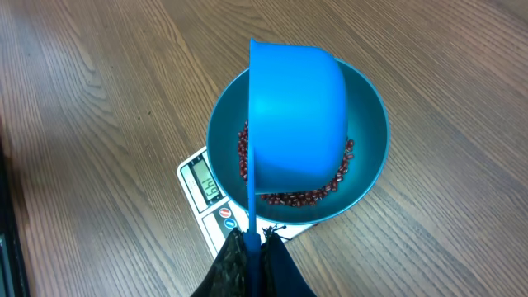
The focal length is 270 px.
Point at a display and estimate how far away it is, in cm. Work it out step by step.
Location: (208, 185)
Edges: (197, 162), (213, 196)
Size in the image = √((213 - 197)² + (196 - 162)²) = 38 px
Physical size ≈ 5.0 cm
Distance from the camera = focal length × physical size / size in the image = 270 × 5.0 / 38 = 35.5 cm
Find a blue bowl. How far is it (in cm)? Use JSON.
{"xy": [369, 130], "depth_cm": 26.2}
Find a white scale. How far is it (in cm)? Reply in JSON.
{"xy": [220, 215], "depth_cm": 32.5}
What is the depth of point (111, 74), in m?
0.457
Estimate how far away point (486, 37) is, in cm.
33.9
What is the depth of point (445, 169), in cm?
30.3
